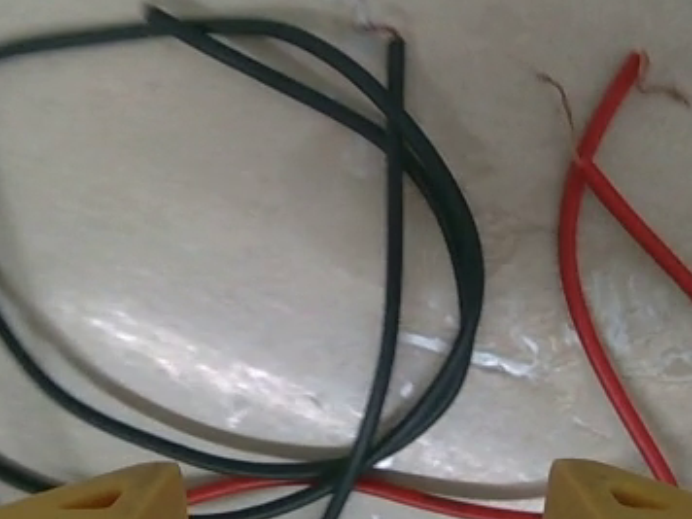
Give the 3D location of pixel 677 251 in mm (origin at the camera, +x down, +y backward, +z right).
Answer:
(-1, -135, 59)

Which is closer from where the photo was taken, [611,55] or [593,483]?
[593,483]

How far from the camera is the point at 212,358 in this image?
0.16 metres

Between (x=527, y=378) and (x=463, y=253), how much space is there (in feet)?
0.09

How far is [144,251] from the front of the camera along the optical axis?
156 millimetres

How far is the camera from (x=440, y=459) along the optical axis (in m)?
0.15

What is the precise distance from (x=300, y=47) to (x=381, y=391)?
0.07 meters

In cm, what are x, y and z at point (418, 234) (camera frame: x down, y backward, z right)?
(-0.5, -14.4, 1.4)

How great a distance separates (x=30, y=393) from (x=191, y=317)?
0.04 m

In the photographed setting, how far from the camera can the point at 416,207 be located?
14.2 cm

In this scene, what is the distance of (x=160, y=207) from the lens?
0.15 metres

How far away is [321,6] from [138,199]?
2.07 inches

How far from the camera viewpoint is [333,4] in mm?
137

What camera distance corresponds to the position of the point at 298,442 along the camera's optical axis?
0.521 ft

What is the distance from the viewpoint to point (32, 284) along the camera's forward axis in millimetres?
163

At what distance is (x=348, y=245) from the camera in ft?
0.48

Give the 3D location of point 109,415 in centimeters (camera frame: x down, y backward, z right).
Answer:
(3.3, -16.7, -5.1)

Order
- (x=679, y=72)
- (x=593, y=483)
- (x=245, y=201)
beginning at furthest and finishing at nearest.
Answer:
(x=245, y=201) > (x=679, y=72) > (x=593, y=483)

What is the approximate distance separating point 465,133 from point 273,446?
0.07 metres

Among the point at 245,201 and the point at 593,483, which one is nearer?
the point at 593,483

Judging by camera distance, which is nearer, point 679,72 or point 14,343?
point 679,72

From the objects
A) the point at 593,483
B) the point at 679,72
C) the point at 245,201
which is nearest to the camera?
the point at 593,483

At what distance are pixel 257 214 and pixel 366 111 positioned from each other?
29mm
